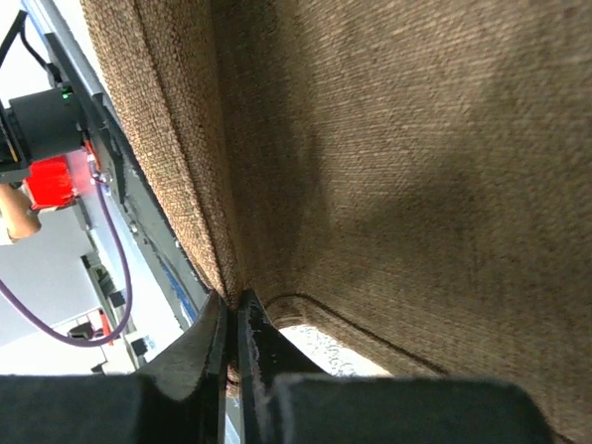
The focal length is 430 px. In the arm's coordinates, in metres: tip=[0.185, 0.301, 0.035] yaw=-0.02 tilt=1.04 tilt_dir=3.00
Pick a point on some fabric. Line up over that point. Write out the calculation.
Fabric: pixel (391, 148)
Going straight down, the gripper lands at: (276, 276)
Offset right in the image ≈ 0.022 m
Offset up in the image ≈ 0.060 m
Image right, in the arm's axes = (cos(yaw), sin(yaw)) = (cos(-0.02), sin(-0.02)) = (1.000, -0.020)
Image up, in the arm's axes = (-sin(yaw), cos(yaw)) = (0.020, 1.000)
Move = offset right * image right + offset up * image up = 0.022 * (1.000, -0.020) + 0.060 * (0.020, 1.000) = (0.023, 0.060) m
Target = tip + move = (0.185, 0.301) + (0.023, 0.060) = (0.208, 0.361) m
Length of the move = sqrt(0.023^2 + 0.060^2) = 0.064 m
Lined up before the move (within 0.02 m)? 0.064 >= 0.02, so no
